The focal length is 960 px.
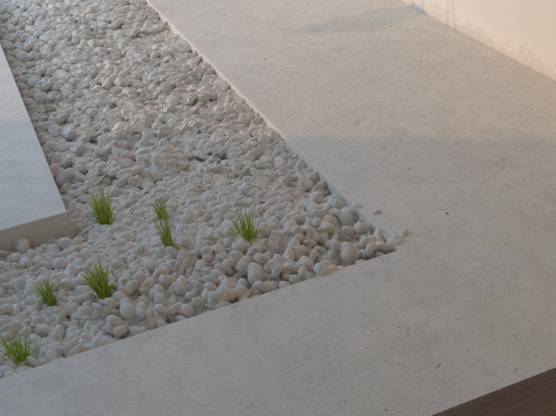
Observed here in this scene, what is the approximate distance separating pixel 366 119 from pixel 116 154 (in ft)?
3.08

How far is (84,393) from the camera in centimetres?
239

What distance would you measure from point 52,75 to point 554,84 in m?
2.35

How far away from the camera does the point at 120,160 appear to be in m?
3.57

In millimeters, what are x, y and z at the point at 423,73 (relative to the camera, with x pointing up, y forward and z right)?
(557, 3951, 602)

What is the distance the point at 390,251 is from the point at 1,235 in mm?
1229

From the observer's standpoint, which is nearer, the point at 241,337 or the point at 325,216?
the point at 241,337

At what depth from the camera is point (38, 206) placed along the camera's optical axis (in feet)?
10.5

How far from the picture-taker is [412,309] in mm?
2498

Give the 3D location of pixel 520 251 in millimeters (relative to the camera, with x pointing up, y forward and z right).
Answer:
(-122, 2673, 685)

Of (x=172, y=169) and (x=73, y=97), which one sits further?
(x=73, y=97)

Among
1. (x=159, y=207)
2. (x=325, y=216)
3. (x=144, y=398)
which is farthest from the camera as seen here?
(x=159, y=207)

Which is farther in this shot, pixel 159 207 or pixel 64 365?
pixel 159 207

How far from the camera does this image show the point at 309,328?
8.19 ft

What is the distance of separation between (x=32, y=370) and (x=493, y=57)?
2392 millimetres

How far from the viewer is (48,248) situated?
3.08 meters

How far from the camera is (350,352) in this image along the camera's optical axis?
2380 millimetres

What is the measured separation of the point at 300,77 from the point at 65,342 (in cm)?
181

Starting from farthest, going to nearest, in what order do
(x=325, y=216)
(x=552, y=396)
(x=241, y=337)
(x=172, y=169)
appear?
(x=172, y=169) → (x=325, y=216) → (x=241, y=337) → (x=552, y=396)

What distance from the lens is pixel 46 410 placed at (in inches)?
92.9

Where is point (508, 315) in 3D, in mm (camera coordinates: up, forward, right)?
(-274, 2416, 588)

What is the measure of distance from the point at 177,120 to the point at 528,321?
1945 mm

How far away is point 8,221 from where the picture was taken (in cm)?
314
